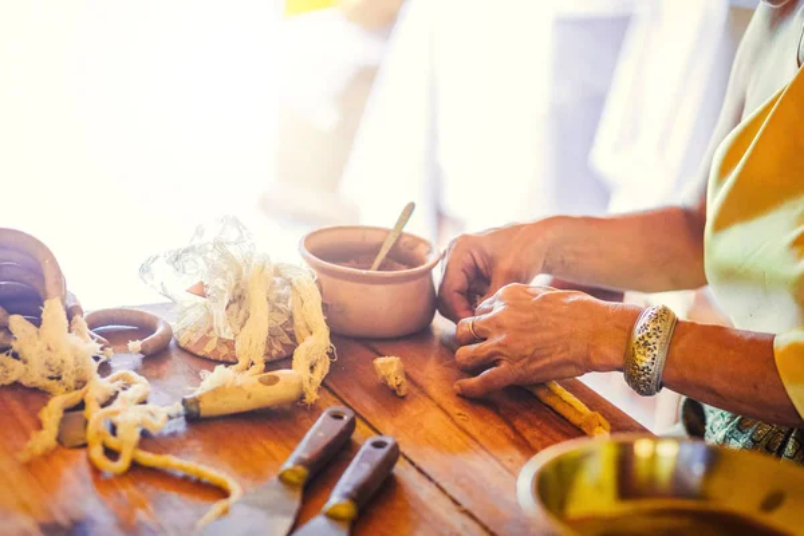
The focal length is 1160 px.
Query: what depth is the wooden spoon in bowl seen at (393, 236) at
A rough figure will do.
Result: 111 cm
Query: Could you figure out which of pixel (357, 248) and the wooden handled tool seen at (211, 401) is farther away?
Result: pixel (357, 248)
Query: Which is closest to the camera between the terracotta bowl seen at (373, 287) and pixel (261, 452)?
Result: pixel (261, 452)
